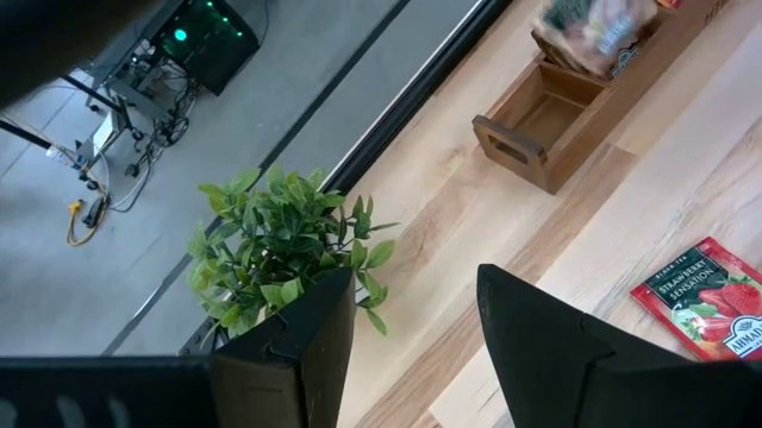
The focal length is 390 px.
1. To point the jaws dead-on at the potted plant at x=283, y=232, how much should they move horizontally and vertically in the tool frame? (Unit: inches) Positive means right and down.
(-3.4, 2.2)
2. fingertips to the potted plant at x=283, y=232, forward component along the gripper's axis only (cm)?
17.9
